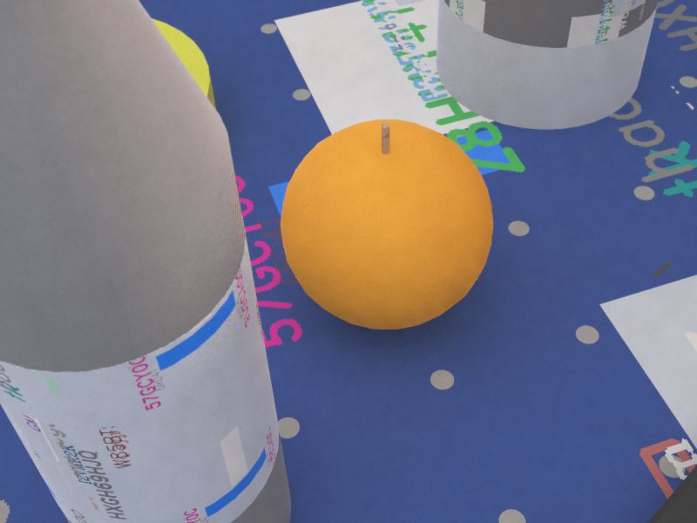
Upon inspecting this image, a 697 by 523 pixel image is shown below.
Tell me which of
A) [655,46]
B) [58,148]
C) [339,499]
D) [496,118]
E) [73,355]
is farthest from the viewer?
[655,46]

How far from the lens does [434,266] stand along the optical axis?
278 millimetres

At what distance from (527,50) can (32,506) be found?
23.5 centimetres

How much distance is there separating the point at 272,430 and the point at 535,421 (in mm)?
97

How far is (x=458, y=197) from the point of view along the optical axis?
281 millimetres

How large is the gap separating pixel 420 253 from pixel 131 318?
0.127 metres

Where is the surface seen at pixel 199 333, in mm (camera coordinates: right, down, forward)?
(-28, 14, 178)

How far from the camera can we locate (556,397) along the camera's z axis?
29.7cm

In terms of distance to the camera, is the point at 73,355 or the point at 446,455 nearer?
the point at 73,355

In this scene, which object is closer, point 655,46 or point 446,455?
point 446,455

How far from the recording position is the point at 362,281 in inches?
10.98

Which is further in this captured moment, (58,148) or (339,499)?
(339,499)

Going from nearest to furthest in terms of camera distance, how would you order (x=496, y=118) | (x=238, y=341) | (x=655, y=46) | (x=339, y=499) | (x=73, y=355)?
(x=73, y=355), (x=238, y=341), (x=339, y=499), (x=496, y=118), (x=655, y=46)

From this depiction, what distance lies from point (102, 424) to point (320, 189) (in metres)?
0.119

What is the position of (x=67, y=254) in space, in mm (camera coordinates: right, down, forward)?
(-45, -1, 150)

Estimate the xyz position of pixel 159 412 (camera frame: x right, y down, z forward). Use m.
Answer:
(-0.037, 0.030, 0.185)

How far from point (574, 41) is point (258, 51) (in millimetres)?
146

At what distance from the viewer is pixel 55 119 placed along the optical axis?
0.140 m

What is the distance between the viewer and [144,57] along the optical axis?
14.9cm

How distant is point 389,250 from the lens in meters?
0.273

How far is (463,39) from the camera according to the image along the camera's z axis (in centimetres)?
37.2

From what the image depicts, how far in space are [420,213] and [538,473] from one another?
0.086 meters

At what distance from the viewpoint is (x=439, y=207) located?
0.276 meters
